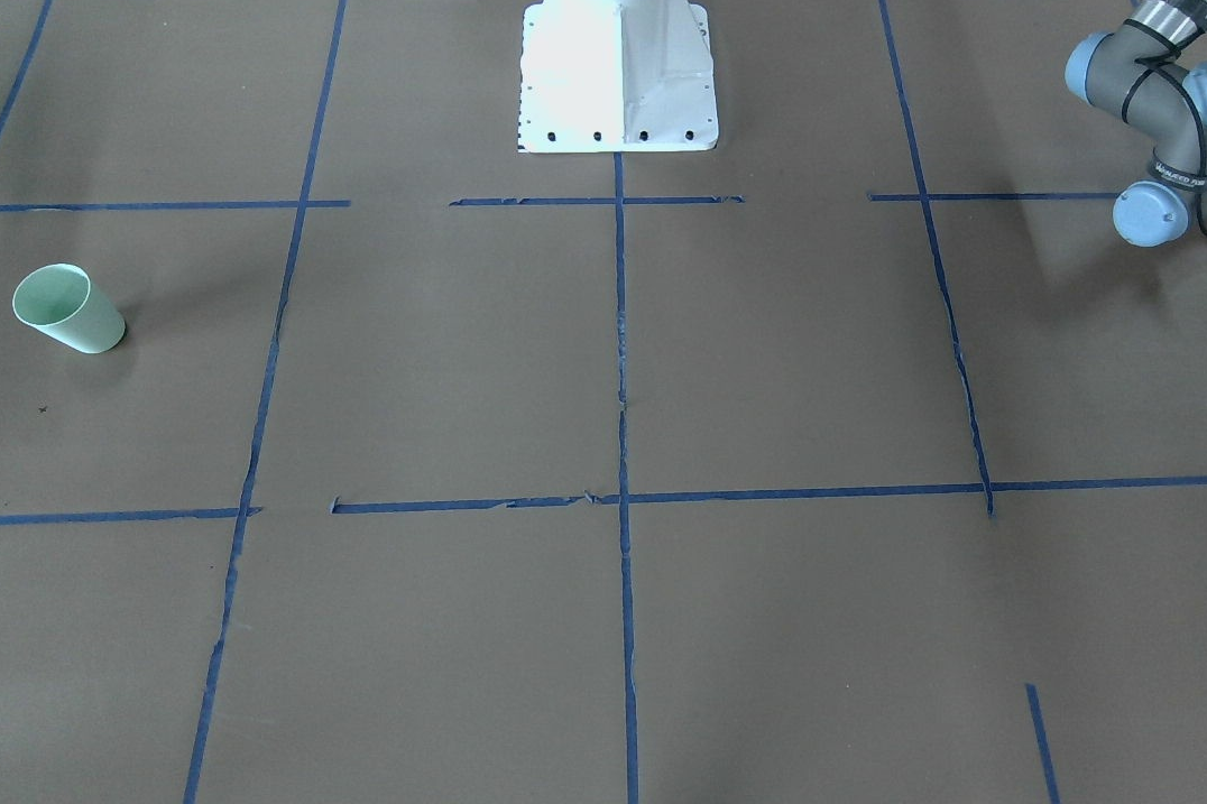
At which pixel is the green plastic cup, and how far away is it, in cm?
(60, 301), 85.0 cm
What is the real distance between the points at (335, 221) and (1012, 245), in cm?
86.0
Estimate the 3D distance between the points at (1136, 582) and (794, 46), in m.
0.833
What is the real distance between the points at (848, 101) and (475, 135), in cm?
51.5
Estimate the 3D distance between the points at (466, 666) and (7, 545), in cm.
48.6
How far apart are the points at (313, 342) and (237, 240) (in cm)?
18.9
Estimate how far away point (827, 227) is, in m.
1.002
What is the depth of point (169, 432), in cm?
84.3
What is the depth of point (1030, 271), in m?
0.976
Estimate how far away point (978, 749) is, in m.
0.746
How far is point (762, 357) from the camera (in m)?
0.919
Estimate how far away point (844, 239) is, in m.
0.983
